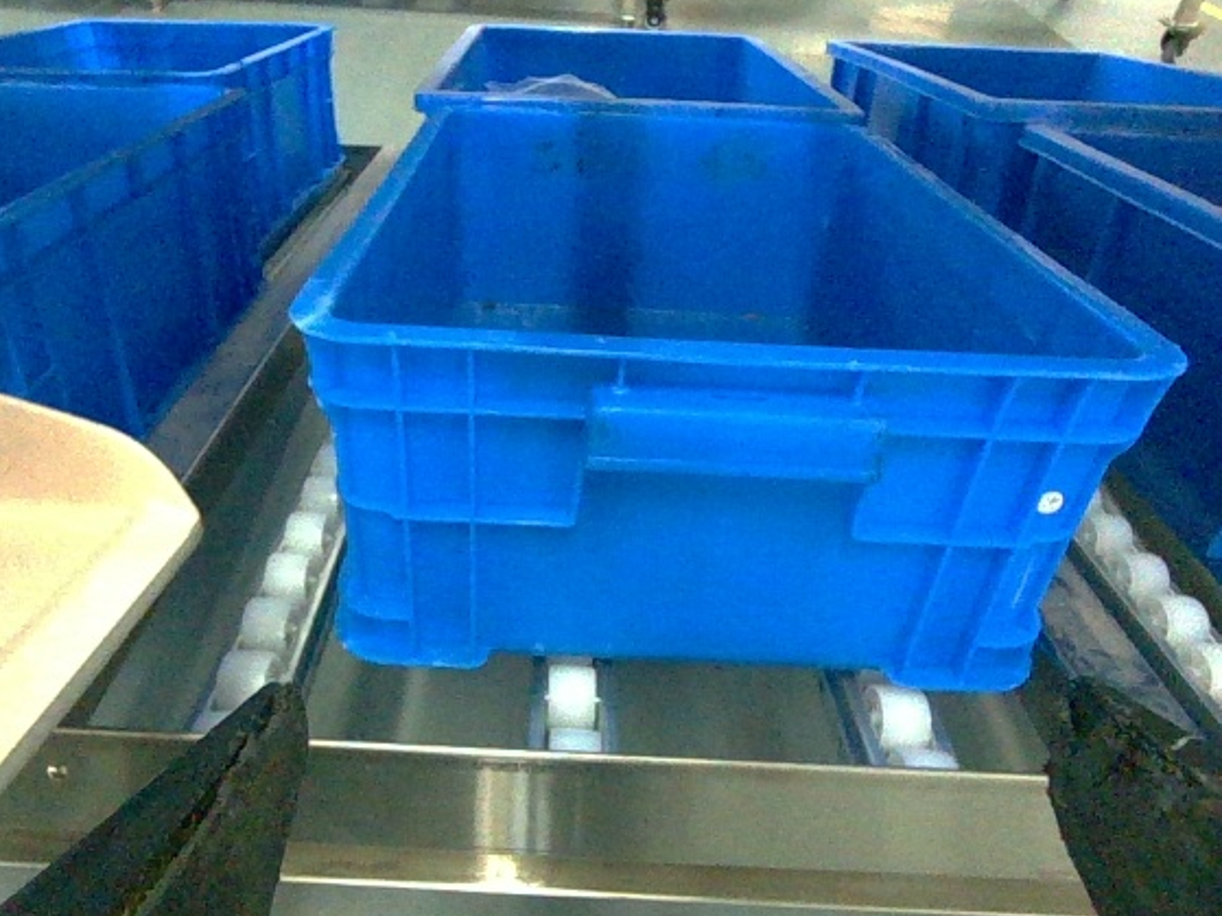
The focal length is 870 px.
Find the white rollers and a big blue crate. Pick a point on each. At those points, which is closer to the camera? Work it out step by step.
White rollers: at (567, 700), depth ≈ 39.7 cm
Big blue crate: at (720, 377), depth ≈ 30.7 cm
Depths: 30.7 < 39.7
Closer: big blue crate
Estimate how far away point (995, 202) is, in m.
0.730
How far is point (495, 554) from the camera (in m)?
0.365
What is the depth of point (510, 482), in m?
0.339
